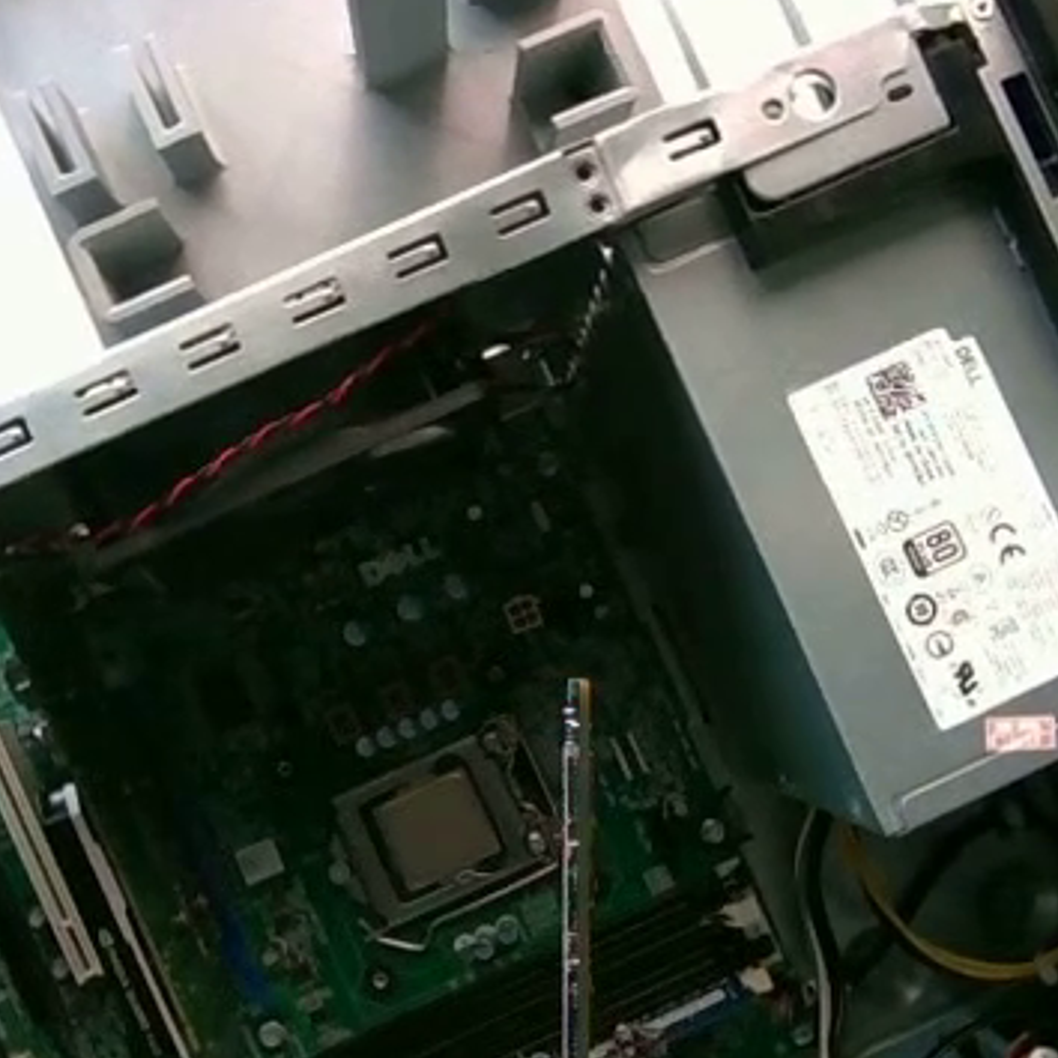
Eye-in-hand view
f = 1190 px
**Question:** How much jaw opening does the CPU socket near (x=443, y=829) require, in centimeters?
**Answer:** About 6.0 centimeters

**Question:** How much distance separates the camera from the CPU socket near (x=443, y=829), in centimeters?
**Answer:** About 37.8 centimeters

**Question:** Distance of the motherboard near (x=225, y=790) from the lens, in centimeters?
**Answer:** About 38.2 centimeters

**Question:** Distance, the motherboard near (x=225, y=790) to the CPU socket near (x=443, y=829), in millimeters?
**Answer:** About 72 millimeters

